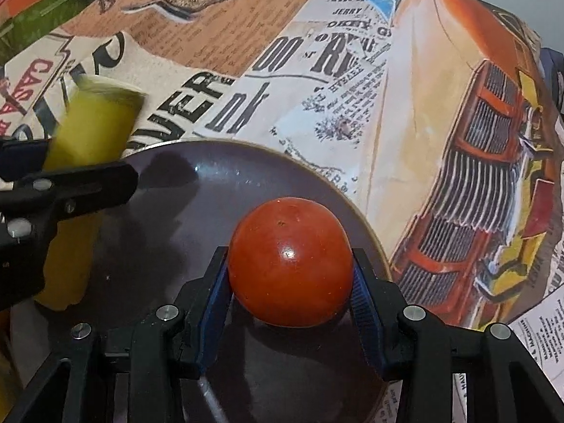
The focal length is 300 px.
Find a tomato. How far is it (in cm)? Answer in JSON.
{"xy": [290, 261], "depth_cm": 9.2}
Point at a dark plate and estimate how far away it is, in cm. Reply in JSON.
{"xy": [248, 173], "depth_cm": 16.5}
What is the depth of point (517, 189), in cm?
15.8
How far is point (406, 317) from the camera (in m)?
0.073
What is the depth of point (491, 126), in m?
0.182
